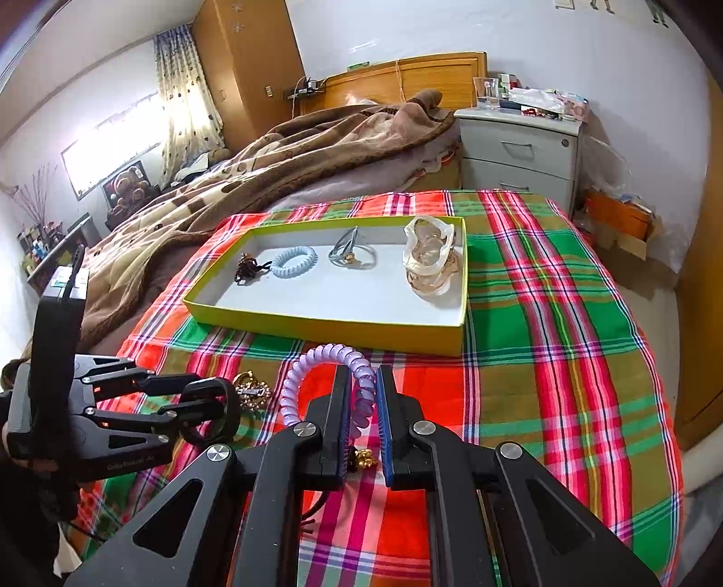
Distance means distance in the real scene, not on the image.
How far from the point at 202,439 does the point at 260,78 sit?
2.227 m

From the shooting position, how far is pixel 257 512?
45 mm

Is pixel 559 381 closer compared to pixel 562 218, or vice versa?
pixel 559 381

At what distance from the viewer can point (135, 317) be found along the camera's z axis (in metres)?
0.442

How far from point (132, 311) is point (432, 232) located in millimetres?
582

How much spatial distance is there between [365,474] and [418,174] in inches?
31.92

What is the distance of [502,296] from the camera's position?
0.722ft

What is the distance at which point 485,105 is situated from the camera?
68.2 centimetres

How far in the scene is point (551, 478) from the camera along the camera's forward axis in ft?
0.161

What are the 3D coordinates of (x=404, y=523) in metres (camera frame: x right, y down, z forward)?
(0.023, 0.124, 0.113)

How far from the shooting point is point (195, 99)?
172.5 cm

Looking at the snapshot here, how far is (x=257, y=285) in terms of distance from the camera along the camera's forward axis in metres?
0.304

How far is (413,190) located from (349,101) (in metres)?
1.150

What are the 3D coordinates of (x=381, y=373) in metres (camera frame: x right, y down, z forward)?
(0.008, 0.032, 0.109)

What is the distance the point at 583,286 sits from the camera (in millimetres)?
203

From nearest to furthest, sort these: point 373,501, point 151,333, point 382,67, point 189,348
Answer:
point 373,501 < point 189,348 < point 151,333 < point 382,67

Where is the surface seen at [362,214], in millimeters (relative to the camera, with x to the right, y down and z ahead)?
(2, -108, 375)

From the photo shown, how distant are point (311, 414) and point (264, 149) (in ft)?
4.689

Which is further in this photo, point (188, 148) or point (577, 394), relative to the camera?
point (188, 148)

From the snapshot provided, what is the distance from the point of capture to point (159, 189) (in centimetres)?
166.6

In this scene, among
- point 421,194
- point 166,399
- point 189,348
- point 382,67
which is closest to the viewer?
point 166,399

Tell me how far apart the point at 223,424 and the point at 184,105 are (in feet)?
9.057

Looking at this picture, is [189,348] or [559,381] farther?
[189,348]
